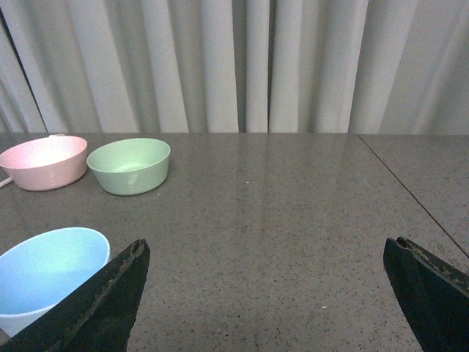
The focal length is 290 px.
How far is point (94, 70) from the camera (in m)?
0.576
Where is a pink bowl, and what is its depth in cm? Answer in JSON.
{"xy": [41, 168], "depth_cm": 40.1}
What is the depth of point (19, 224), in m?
0.363
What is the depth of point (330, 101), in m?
0.601
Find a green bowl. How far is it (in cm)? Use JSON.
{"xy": [114, 166], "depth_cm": 47.1}
